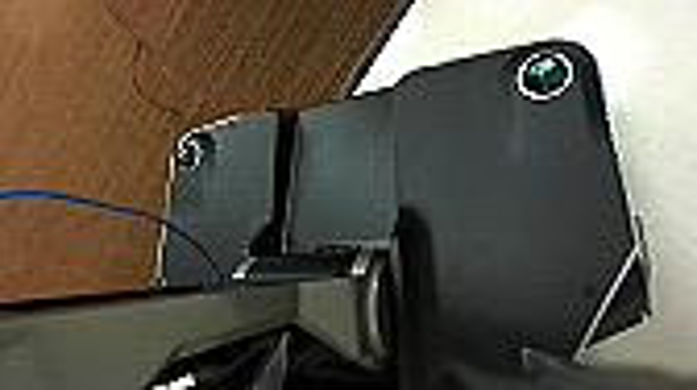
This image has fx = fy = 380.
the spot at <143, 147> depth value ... 110.2 centimetres
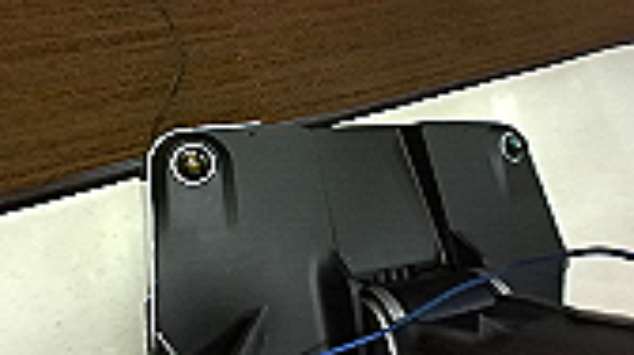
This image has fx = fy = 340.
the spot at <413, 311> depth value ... 37.7 centimetres
